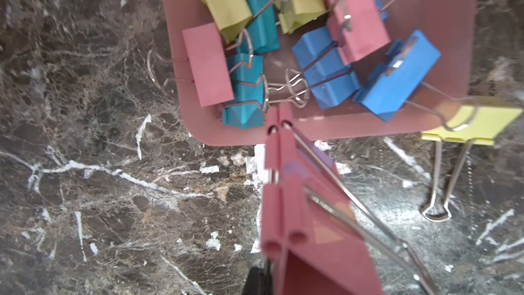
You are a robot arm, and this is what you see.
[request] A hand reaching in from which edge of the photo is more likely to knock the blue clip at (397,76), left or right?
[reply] Right
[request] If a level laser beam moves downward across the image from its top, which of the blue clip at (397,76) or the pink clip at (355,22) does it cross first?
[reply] The pink clip
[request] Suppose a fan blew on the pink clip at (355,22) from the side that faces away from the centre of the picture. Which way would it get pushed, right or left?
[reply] Left
